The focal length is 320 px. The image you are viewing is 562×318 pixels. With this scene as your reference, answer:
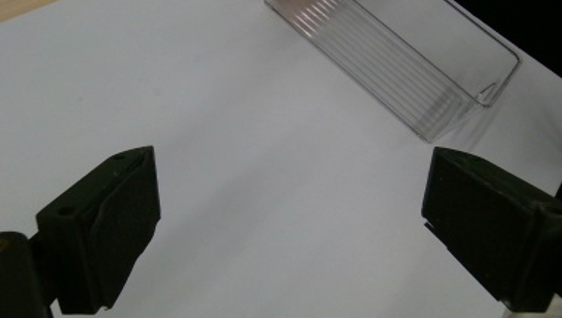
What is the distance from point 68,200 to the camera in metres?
0.067

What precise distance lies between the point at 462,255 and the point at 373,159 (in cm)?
23.9

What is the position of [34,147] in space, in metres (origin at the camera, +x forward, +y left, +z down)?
(0.244, 0.195, -0.009)

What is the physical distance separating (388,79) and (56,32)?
0.341 metres

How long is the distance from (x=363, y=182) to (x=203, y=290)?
17.0 cm

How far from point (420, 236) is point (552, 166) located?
21.0 centimetres

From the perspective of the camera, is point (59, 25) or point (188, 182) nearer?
point (188, 182)

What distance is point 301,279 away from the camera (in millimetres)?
251

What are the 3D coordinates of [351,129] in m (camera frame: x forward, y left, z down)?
(0.326, -0.071, -0.030)

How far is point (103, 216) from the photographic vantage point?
0.221 feet

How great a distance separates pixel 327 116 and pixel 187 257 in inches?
7.44

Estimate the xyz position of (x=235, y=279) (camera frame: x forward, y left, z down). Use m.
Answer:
(0.239, 0.035, 0.091)

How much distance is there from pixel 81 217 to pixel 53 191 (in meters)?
0.217

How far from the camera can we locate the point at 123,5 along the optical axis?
0.324 m

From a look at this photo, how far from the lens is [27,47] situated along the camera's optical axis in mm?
278

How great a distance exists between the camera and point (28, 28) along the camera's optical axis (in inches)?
11.28

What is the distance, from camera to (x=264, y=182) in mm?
279

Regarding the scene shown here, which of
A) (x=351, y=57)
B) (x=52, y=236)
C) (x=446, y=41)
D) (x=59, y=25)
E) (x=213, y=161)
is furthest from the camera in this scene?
(x=446, y=41)

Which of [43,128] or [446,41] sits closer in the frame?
[43,128]

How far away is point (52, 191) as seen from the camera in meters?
0.233

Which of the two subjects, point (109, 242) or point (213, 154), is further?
point (213, 154)

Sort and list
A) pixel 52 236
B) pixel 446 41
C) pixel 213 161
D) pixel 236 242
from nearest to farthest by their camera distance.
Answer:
1. pixel 52 236
2. pixel 236 242
3. pixel 213 161
4. pixel 446 41

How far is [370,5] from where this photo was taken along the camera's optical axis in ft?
1.366
